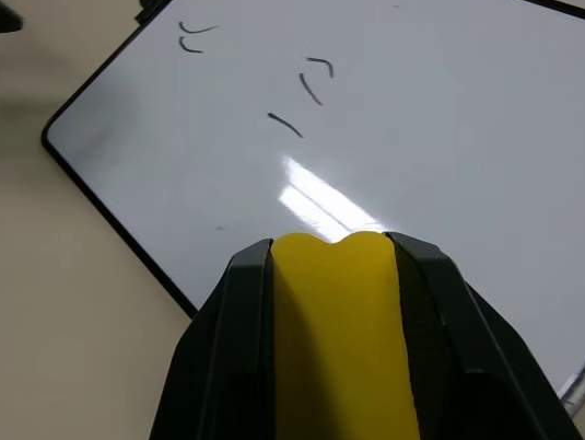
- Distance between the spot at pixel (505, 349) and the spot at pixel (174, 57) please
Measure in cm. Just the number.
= 24.9
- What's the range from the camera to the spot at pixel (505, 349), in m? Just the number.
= 0.064
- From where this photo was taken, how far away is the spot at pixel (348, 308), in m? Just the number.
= 0.089
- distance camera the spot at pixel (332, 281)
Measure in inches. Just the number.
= 3.7
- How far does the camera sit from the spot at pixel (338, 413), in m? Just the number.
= 0.079
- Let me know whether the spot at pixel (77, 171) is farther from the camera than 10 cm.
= yes
